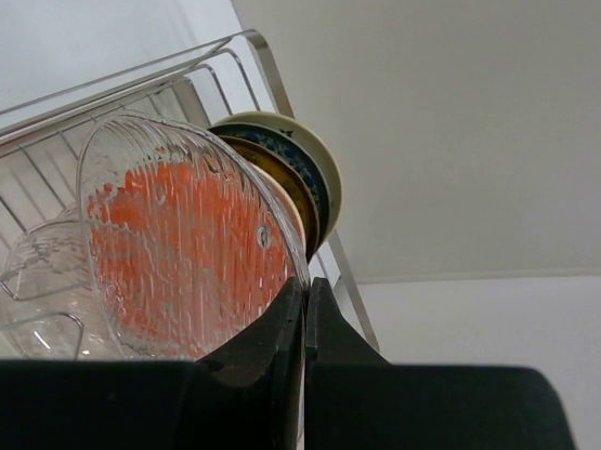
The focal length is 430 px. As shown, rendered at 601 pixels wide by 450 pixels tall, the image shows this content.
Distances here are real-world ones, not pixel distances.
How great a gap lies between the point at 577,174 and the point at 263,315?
55.4 centimetres

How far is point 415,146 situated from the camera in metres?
0.582

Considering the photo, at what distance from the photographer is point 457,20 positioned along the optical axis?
47.8 cm

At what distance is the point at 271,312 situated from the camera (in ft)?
0.349

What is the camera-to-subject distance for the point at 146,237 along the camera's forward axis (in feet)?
0.600

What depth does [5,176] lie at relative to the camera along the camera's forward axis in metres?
0.301

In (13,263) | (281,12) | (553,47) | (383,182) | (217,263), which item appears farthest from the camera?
(383,182)

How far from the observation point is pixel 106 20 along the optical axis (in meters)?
0.406

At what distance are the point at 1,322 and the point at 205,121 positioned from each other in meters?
0.246

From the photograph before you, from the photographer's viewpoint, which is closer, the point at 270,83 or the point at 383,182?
the point at 270,83

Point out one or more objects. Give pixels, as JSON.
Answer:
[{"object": "clear glass plate", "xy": [175, 247]}]

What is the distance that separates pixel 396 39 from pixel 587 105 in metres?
0.236

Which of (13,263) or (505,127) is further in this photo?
(505,127)

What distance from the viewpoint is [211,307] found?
179mm

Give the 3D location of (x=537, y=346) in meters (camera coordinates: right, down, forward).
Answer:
(0.303, 0.156, 0.521)

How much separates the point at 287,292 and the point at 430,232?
1.857ft

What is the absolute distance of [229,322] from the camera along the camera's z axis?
17.5cm

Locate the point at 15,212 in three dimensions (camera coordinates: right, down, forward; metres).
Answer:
(-0.197, -0.008, 0.302)
